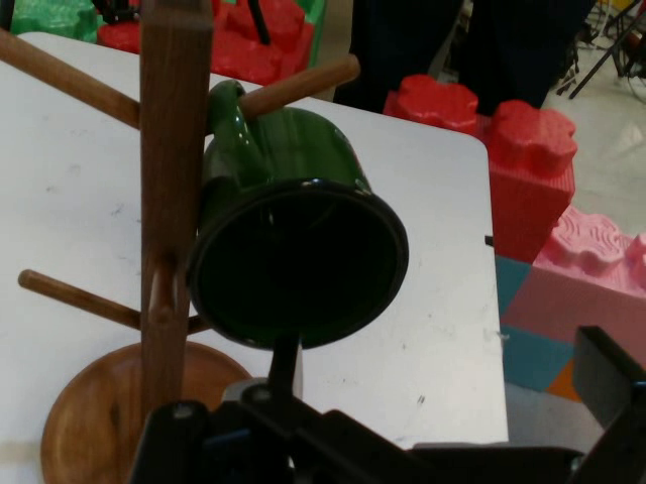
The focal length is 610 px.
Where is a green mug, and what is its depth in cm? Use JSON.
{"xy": [301, 251], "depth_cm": 31.7}
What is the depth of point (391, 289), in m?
0.262
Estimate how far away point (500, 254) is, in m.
0.988
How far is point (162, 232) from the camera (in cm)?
25.8
